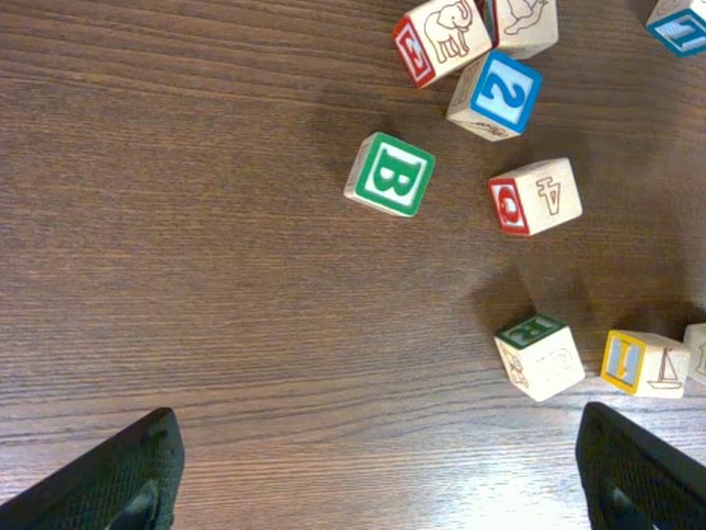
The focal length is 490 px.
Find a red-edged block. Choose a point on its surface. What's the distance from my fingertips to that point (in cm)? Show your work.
Where the fingertips would meet: at (377, 432), depth ≈ 9.5 cm
Red-edged block: at (417, 61), depth ≈ 22.9 cm
Ahead = object depth − fingertip depth = 22.9 − 9.5 = 13.4 cm
Right of the fingertips ≈ 1.7 cm
Down from the fingertips ≈ -12.6 cm
Straight-line distance = √(ahead² + right² + down²) = √(13.4² + 1.7² + (-12.6)²) = 18.5 cm
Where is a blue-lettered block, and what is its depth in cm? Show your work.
Pixel: (497, 90)
Edge pixels: (460, 78), (530, 114)
Apparent size = √((530 − 460)² + (114 − 78)²) = 79 px
True size ≈ 3.8 cm
Depth = focal length × true size ÷ apparent size = 490 × 3.8 ÷ 79 = 23.6 cm
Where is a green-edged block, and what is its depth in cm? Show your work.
Pixel: (524, 333)
Edge pixels: (506, 342), (556, 319)
Apparent size = √((556 − 506)² + (342 − 319)²) = 55 px
True size ≈ 2.9 cm
Depth = focal length × true size ÷ apparent size = 490 × 2.9 ÷ 55 = 25.8 cm
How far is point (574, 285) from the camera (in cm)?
28.0
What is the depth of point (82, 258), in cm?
22.1
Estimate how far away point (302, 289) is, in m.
0.245
